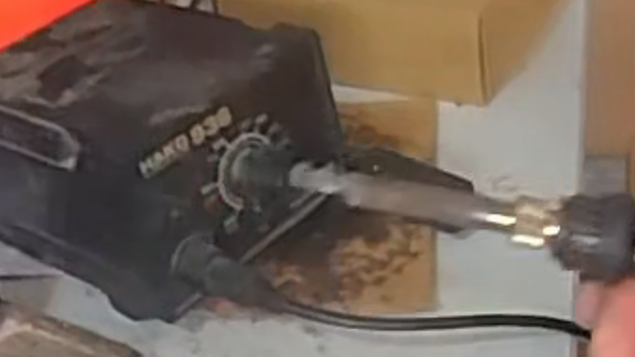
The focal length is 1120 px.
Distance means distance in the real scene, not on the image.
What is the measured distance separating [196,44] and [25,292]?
0.136m

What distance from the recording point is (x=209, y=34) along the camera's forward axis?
19.25 inches

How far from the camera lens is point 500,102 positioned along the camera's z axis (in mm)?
592

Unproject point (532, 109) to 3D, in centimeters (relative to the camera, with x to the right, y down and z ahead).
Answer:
(11.3, -3.6, 58.5)

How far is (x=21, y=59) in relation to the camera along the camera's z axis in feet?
1.649

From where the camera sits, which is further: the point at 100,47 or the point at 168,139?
the point at 100,47

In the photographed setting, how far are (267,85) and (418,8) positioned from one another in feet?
0.477

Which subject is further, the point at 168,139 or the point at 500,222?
the point at 168,139

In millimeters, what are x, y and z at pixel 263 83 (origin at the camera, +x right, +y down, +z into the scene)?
(-22, -39, 455)

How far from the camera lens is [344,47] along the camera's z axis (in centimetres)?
60.7

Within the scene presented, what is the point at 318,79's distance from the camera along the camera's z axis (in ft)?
1.564

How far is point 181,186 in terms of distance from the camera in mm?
441

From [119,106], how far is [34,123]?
0.118 ft

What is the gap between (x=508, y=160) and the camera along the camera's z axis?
0.562 m

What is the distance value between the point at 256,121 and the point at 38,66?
4.15 inches

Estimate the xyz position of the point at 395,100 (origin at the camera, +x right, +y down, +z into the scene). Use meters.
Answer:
(0.041, -0.041, 0.593)

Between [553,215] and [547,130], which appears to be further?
[547,130]

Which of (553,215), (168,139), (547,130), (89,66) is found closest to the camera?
(553,215)

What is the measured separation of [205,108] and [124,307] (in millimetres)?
100

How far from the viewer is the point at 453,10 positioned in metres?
0.566

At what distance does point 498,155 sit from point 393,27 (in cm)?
8.9

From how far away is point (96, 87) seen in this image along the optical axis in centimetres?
46.5

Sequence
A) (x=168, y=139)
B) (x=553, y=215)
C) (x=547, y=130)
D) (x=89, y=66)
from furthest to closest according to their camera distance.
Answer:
(x=547, y=130) → (x=89, y=66) → (x=168, y=139) → (x=553, y=215)
